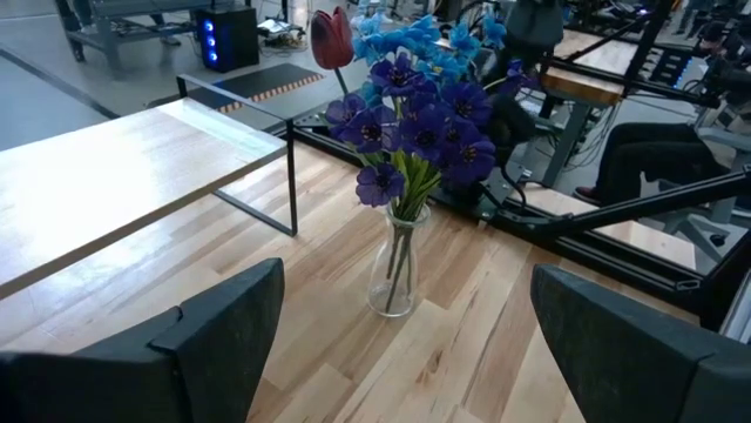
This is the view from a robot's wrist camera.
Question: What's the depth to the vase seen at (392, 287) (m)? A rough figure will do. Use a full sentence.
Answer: Along the camera's viewing axis, the vase seen at (392, 287) is 0.45 meters out.

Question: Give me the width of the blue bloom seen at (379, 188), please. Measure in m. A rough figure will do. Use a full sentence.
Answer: The true width of the blue bloom seen at (379, 188) is 0.04 meters.

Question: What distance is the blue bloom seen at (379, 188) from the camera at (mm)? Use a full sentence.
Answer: Measured from the camera, the blue bloom seen at (379, 188) is 277 millimeters away.

